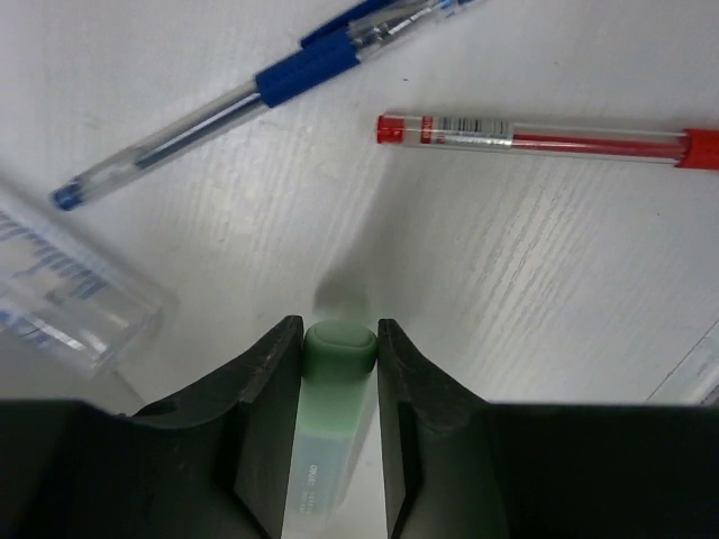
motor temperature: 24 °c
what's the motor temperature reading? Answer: 24 °c
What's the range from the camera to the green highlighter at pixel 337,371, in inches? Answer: 5.2
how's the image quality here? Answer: it's a bit soft and blurry, with fairly dim, uneven light.
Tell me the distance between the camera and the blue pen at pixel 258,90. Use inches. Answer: 4.7
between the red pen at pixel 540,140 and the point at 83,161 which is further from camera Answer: point at 83,161
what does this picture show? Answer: it shows a dark gripper at a green-topped marker on a light surface, with a blue pen and a red pen nearby.
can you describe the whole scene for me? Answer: a black gripper is around the end of a green-topped marker or highlighter over a pale, whitish surface. a clear pen with blue parts and a clear pen with red parts lie farther up. there's a clear plastic object with blue markings on the left, and part of another clear item at the right edge.
